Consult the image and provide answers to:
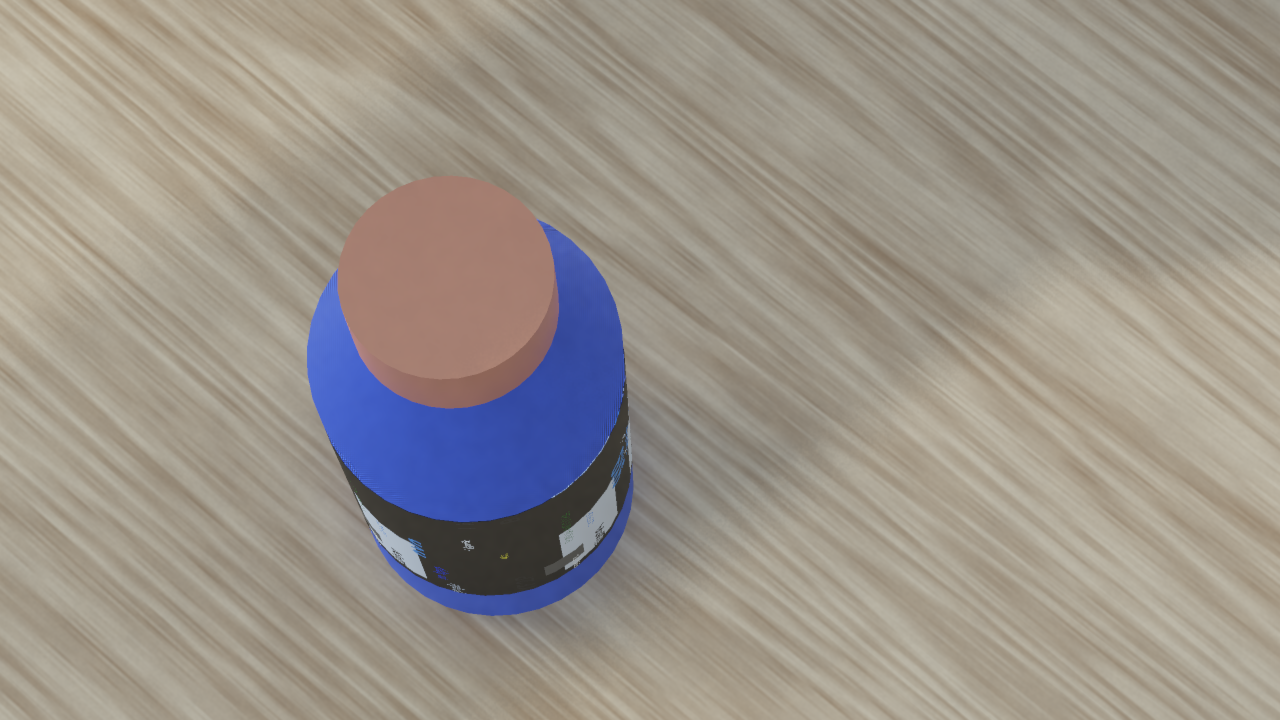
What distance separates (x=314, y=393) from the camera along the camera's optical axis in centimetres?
38.5

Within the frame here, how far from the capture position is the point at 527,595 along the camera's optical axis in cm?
43.7

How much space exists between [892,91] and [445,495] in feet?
0.466

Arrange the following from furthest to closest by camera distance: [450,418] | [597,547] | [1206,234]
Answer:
[1206,234], [597,547], [450,418]

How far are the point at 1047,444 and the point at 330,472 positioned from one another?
0.126 metres

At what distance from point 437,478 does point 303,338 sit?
0.313ft

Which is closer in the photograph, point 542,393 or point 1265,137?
point 542,393

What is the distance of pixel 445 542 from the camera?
0.402 m

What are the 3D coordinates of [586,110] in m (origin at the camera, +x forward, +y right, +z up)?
(0.478, -0.010, 0.046)

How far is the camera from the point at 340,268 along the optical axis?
1.177 ft

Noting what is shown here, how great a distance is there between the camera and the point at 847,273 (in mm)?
467

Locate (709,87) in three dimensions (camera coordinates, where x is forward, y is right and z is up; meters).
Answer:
(0.479, 0.013, 0.050)

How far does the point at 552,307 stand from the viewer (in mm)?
360

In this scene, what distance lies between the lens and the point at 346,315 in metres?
0.356

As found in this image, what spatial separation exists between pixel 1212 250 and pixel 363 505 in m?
0.162

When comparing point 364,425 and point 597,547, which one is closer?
point 364,425

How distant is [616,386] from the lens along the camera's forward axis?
38.5 cm
